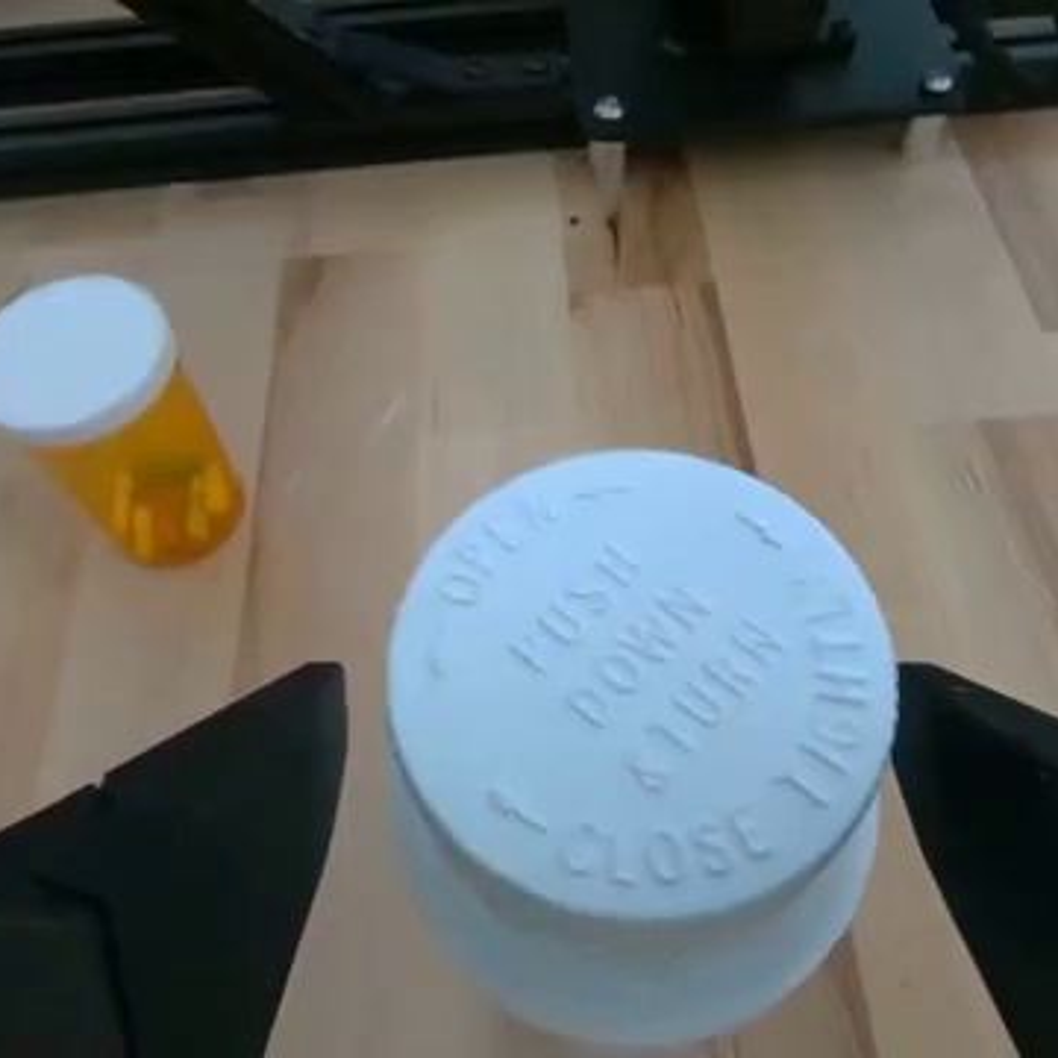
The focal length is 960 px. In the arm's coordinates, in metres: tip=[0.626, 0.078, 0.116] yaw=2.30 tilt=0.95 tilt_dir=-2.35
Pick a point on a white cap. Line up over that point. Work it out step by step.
White cap: at (72, 351)
Spot straight below the gripper: (627, 700)
Gap right in the image ~ -0.117 m
Gap up in the image ~ 0.103 m
Image right, in the arm's axes = (cos(yaw), sin(yaw)) = (cos(2.30), sin(2.30)) = (-0.666, 0.746)
Image up, in the arm's axes = (-sin(yaw), cos(yaw)) = (-0.746, -0.666)
Move = gap right * image right + gap up * image up = -0.117 * (-0.666, 0.746) + 0.103 * (-0.746, -0.666) = (0.001, -0.156) m
Goal = tip + move = (0.626, 0.078) + (0.001, -0.156) = (0.627, -0.078) m
Length of the move = sqrt(0.001**2 + (-0.156)**2) = 0.156 m
Lined up before moving (within 0.02 m)? 0.156 >= 0.02, so no
